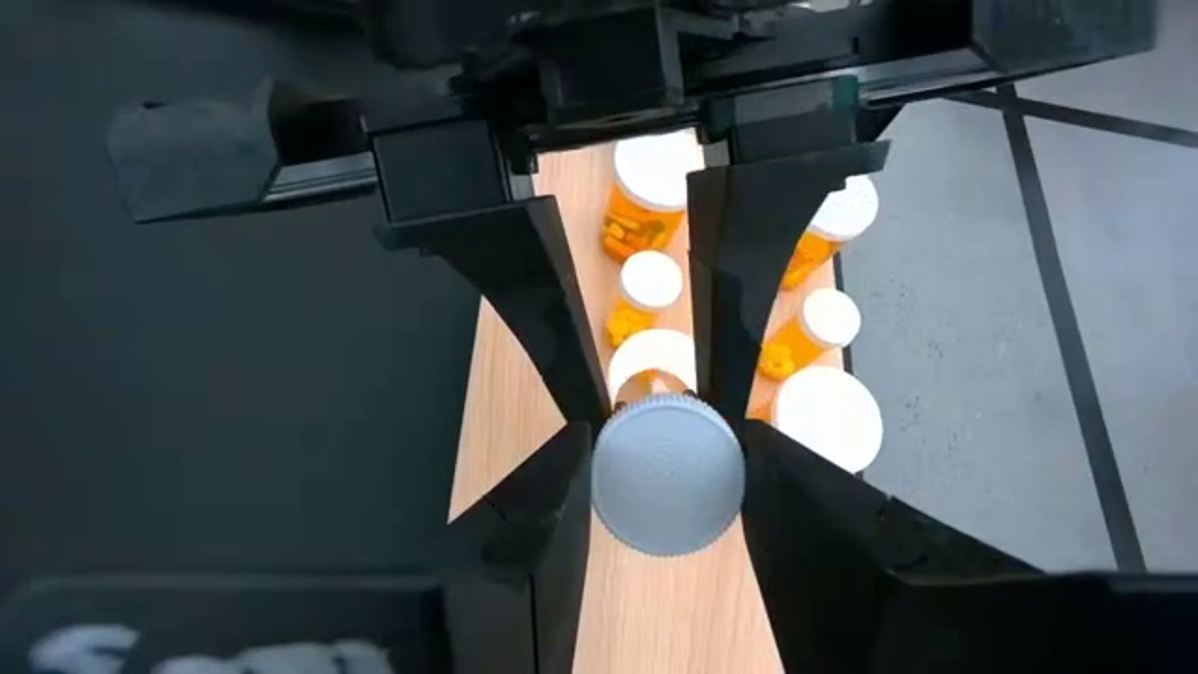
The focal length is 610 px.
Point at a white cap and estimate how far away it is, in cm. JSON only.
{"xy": [667, 468], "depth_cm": 10.1}
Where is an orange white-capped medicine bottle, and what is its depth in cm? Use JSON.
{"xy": [659, 158], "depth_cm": 28.1}
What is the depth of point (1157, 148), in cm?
181.3
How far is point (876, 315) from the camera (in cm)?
141.7
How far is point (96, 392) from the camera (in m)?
0.303
